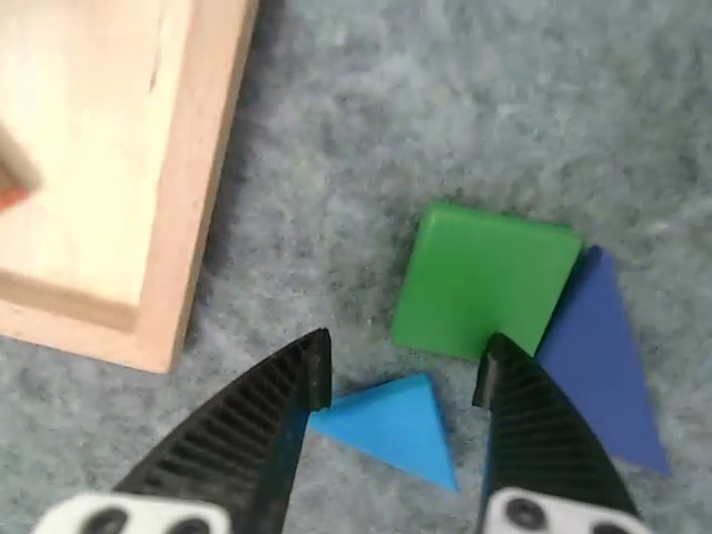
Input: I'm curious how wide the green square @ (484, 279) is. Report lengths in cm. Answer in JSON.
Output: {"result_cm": 3}
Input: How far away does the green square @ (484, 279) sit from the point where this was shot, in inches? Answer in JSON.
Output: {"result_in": 4}
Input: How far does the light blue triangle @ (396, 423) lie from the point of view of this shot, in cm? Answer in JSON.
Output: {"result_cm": 13}
